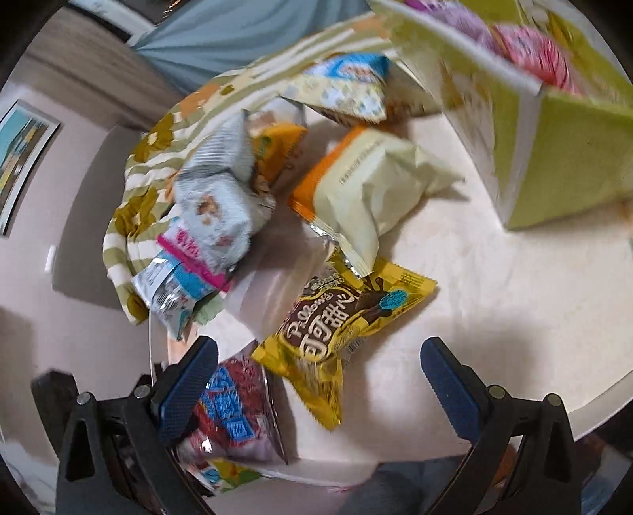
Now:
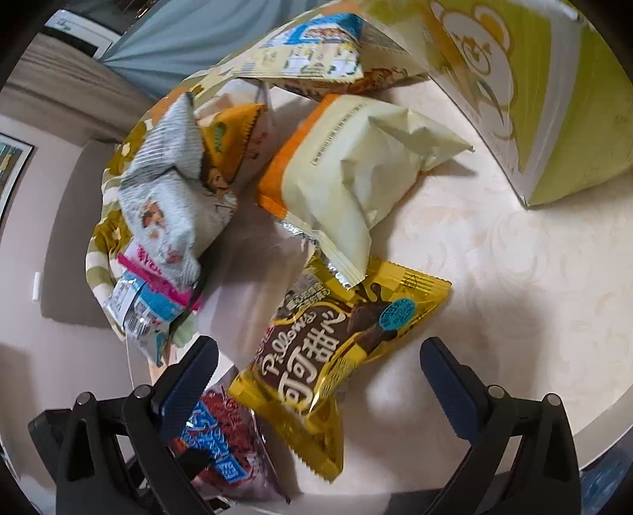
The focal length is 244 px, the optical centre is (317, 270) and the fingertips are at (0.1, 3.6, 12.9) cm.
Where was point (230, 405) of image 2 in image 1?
[248, 372]
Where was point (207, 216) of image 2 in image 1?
[256, 212]
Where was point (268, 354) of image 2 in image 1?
[293, 321]
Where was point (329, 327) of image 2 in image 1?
[342, 305]
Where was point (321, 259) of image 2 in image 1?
[340, 256]
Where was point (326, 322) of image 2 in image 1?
[340, 301]
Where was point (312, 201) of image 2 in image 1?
[337, 210]
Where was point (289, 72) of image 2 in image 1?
[326, 102]
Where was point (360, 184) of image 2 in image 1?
[375, 202]
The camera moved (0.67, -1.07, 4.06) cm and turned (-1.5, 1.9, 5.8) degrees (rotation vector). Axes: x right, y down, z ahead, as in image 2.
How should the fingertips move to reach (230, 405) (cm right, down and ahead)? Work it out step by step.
Match in image 1: (248, 372)
Lens distortion: too large to triangulate
Depth by eye ≈ 15.1 cm
Right of the camera ≈ -6.4 cm
Down from the camera ≈ 9.9 cm
Offset = (right, down, depth) - fingertips = (-6.4, 9.9, 15.1) - (0.1, 3.6, 12.9) = (-6.5, 6.3, 2.2) cm
Would the fingertips close on that exact spot? no
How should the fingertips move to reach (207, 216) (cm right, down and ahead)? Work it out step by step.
Match in image 1: (256, 212)
Lens distortion: too large to triangulate
Depth by eye ≈ 11.3 cm
Right of the camera ≈ -5.6 cm
Down from the camera ≈ -2.8 cm
Offset = (right, down, depth) - fingertips = (-5.6, -2.8, 11.3) - (0.1, 3.6, 12.9) = (-5.7, -6.4, -1.6) cm
Would the fingertips close on that exact spot? no
